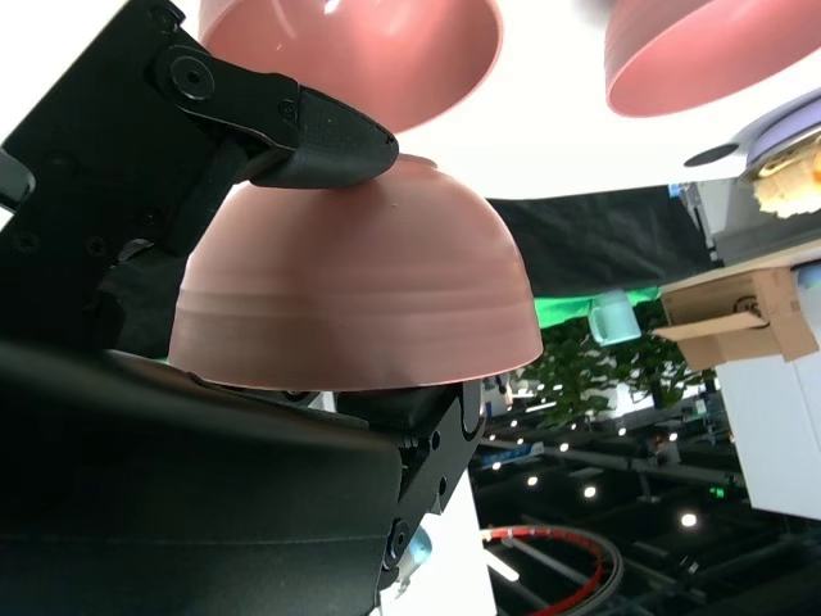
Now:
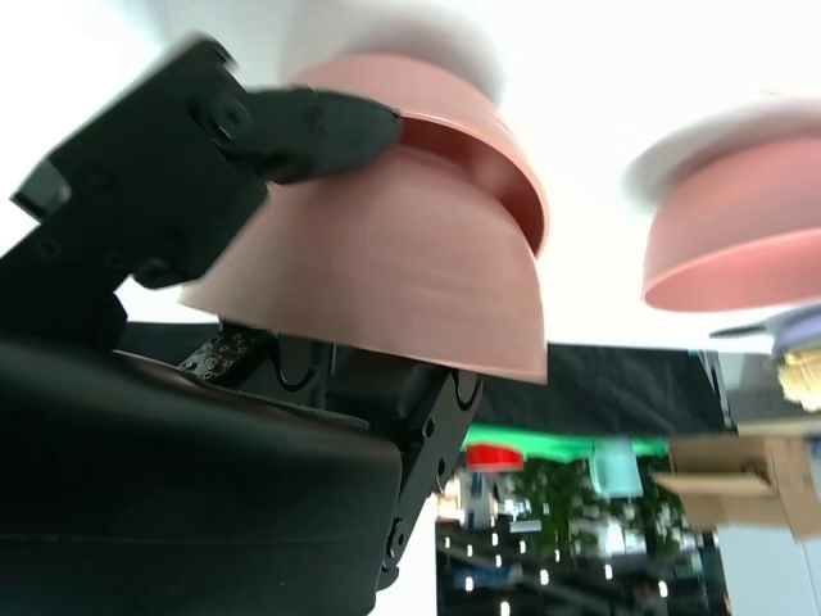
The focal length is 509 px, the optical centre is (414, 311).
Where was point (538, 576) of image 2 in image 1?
[557, 446]
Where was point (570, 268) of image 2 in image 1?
[538, 108]
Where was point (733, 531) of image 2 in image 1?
[730, 365]
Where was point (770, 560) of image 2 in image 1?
[766, 385]
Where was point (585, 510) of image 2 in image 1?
[593, 376]
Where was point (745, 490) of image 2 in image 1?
[738, 326]
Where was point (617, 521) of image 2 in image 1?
[624, 382]
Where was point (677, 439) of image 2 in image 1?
[669, 284]
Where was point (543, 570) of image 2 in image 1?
[562, 442]
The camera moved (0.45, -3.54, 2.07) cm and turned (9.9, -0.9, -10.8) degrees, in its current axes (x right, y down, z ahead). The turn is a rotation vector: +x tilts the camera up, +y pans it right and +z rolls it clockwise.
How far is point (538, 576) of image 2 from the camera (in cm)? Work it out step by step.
In image 1: (557, 446)
Lens distortion: small
With the camera's turn undone = (557, 446) rotated by (-9.9, 0.9, 10.8) degrees = (537, 574)
Disparity in y = 574 - 576 = -2 px, too small to triangulate
Depth ≈ 493.3 cm
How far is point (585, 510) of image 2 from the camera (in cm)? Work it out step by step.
In image 1: (593, 376)
Lens distortion: small
With the camera's turn undone = (593, 376) rotated by (-9.9, 0.9, 10.8) degrees = (585, 504)
Disparity in y = 504 - 510 = -6 px, too small to triangulate
Depth ≈ 409.6 cm
